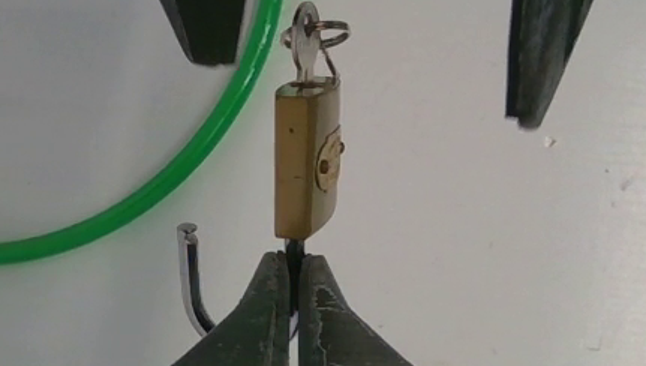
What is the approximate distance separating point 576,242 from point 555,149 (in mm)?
45

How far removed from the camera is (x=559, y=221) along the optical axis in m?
0.30

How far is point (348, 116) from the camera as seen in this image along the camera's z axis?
32.3 cm

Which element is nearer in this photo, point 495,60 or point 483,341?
point 483,341

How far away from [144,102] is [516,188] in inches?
7.63

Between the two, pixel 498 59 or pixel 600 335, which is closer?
pixel 600 335

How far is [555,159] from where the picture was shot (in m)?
0.31

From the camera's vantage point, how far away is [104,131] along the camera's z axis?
33.9 cm

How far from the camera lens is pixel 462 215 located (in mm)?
308

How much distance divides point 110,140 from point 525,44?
27.4cm

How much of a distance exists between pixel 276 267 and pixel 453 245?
18.8 cm

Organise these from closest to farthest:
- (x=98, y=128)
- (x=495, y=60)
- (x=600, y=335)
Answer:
(x=600, y=335) < (x=495, y=60) < (x=98, y=128)

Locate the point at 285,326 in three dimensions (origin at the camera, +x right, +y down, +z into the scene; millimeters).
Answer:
(-6, 23, 101)

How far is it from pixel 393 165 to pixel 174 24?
0.20 meters

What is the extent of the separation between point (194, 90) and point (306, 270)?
0.743 ft

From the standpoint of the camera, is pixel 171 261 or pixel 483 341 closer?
pixel 483 341

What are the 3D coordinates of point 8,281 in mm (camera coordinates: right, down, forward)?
(-166, 52, 332)

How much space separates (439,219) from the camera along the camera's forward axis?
309 millimetres

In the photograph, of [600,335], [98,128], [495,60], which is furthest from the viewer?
[98,128]

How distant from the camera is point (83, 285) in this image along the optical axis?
0.33 m

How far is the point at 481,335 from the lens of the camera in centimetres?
29.8

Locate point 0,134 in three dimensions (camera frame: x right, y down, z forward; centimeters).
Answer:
(-17.7, -2.7, 34.7)

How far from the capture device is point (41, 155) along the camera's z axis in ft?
1.12
